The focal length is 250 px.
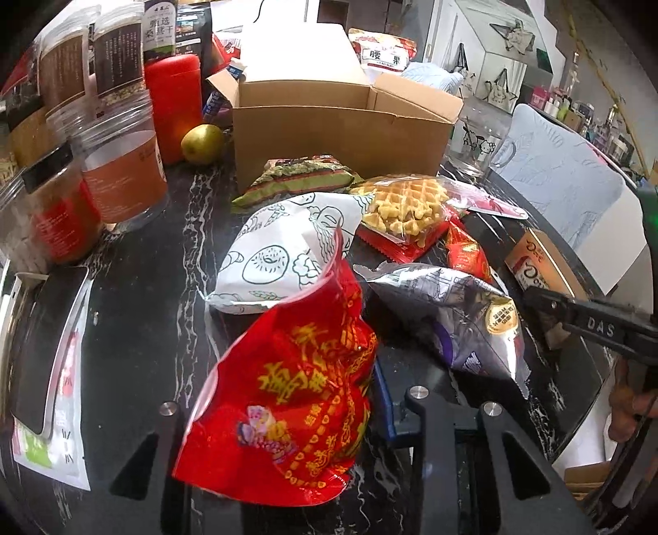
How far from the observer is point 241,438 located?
0.189 feet

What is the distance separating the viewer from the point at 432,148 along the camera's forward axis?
24.1cm

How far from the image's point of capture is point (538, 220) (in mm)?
295

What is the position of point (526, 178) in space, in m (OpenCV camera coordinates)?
(0.601, -0.302, 0.542)

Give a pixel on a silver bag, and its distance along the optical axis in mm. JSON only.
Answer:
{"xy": [452, 313], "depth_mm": 123}

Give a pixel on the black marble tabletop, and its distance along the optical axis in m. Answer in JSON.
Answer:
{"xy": [136, 313], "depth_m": 0.134}

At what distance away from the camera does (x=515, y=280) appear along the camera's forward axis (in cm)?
19.4

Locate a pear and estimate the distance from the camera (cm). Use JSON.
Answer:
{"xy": [204, 144], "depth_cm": 23.8}

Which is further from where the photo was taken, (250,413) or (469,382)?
(469,382)

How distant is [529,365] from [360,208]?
0.555 feet

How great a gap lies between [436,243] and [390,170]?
101mm

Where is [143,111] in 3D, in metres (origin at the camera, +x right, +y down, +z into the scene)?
(-0.153, -0.139, 0.132)

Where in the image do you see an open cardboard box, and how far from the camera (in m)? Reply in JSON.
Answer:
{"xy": [341, 136], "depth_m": 0.206}

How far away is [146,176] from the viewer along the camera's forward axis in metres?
0.167

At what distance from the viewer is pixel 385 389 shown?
0.082 m

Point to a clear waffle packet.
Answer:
(407,206)

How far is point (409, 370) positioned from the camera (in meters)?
0.133

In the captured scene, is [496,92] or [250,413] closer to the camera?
[250,413]

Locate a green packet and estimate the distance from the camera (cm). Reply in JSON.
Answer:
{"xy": [300, 177], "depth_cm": 16.2}

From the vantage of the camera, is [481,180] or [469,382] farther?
[481,180]

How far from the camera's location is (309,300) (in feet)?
0.260

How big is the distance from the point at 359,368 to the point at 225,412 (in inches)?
1.96

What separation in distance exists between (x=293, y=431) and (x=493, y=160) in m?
0.456
